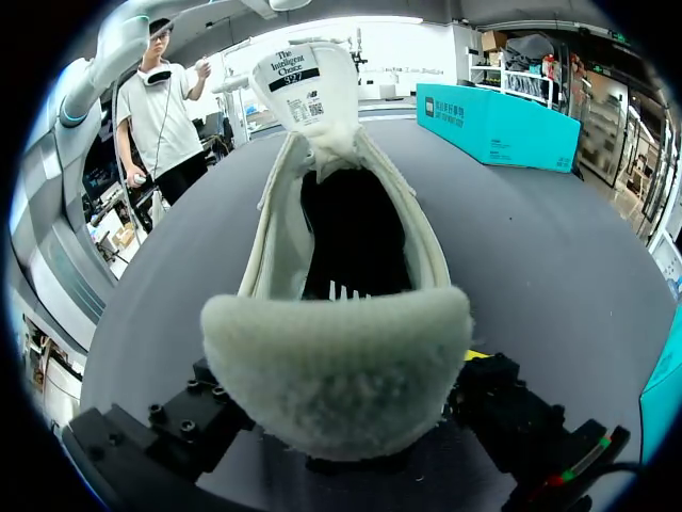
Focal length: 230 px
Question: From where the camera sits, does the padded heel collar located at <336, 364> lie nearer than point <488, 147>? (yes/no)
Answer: yes

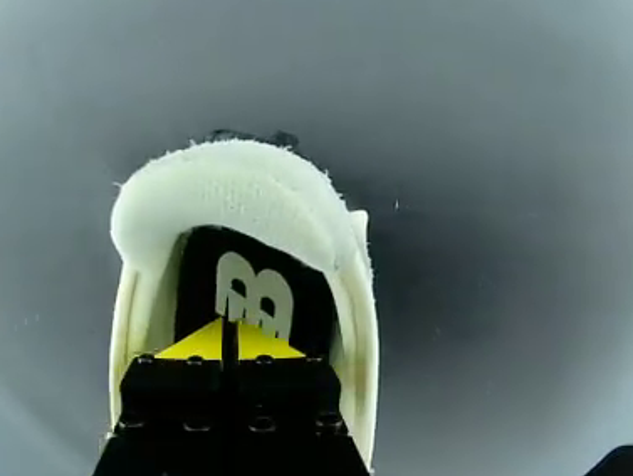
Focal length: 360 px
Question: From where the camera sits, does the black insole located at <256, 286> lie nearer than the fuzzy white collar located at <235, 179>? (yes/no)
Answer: no

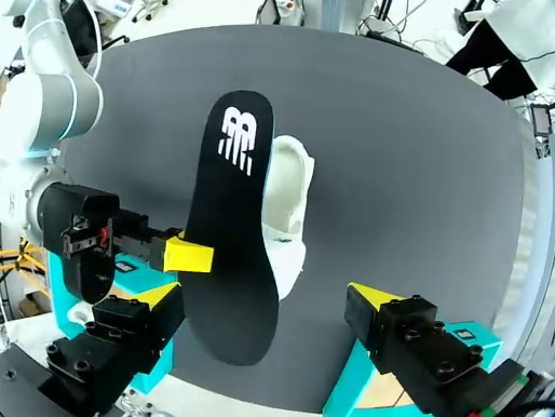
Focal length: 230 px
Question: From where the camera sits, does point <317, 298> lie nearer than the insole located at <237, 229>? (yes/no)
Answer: no

